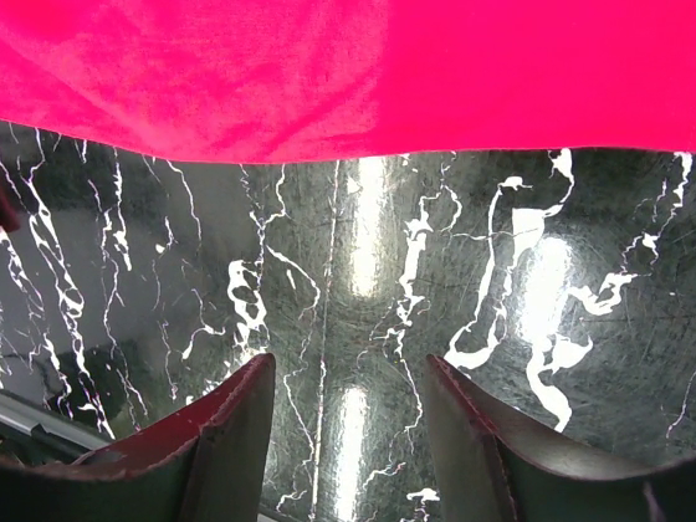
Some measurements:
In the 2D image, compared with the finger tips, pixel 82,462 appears lower.
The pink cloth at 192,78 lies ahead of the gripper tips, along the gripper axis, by 5.7 inches.
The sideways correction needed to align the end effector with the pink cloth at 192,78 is 2.9 inches left.
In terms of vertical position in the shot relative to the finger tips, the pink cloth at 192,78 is further up.
